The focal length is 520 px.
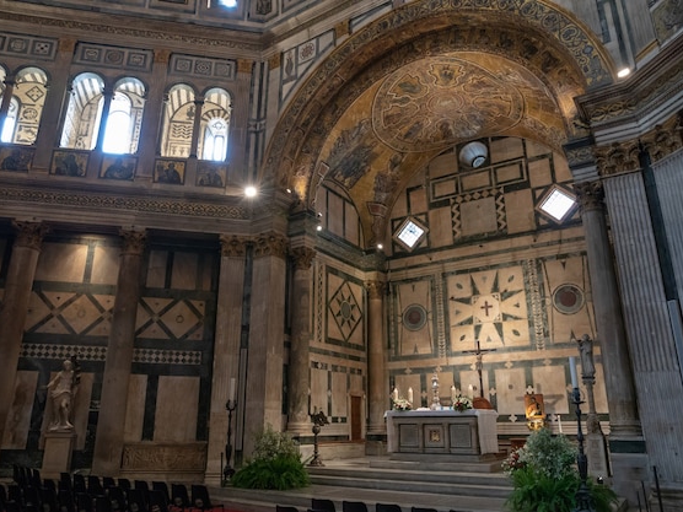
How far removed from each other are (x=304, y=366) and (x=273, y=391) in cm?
125

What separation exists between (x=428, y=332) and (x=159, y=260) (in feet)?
32.7

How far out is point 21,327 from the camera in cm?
1394

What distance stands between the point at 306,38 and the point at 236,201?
5742 mm

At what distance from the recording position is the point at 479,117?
18.8 meters

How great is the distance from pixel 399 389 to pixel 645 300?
1128 centimetres

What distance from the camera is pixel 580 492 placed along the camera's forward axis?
6747mm

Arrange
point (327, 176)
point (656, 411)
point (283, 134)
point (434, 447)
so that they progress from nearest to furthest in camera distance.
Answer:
1. point (656, 411)
2. point (434, 447)
3. point (283, 134)
4. point (327, 176)

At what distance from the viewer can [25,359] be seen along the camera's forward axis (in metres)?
14.7

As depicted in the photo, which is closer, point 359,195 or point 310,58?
point 310,58

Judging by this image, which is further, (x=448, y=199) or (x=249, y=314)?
(x=448, y=199)

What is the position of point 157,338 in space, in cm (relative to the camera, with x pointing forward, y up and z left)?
(1555, -246, 550)

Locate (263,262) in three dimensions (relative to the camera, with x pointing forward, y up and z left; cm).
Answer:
(1521, -18, 228)

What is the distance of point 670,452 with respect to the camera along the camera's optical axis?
29.5ft

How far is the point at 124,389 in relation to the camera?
1391cm

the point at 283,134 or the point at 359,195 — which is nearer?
the point at 283,134

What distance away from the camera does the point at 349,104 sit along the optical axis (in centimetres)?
1644

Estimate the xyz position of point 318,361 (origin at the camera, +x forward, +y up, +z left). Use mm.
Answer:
(17583, -3559, 769)

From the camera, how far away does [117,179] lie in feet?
50.4

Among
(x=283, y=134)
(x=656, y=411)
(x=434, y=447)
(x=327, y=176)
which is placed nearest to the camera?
(x=656, y=411)

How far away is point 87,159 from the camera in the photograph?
15415 mm

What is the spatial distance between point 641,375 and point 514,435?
8329 millimetres

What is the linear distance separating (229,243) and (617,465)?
11.0 metres
